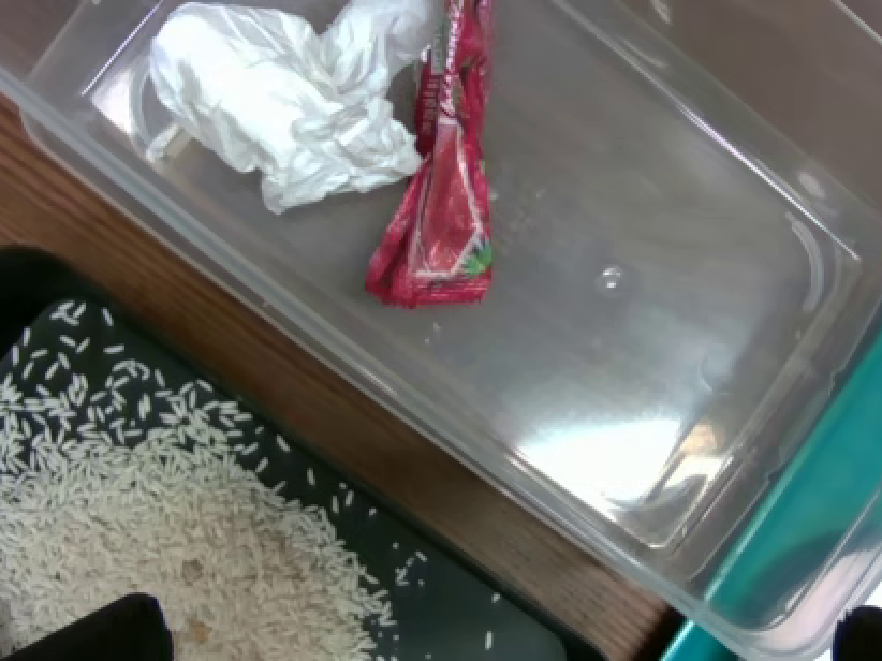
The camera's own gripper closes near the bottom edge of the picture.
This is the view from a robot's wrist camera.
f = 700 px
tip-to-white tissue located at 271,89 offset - 7.4 cm left; 6.1 cm up; 17.0 cm forward.
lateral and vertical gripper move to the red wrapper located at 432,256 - 2.6 cm left; 0.3 cm up.
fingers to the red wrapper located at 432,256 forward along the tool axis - 18.0 cm.
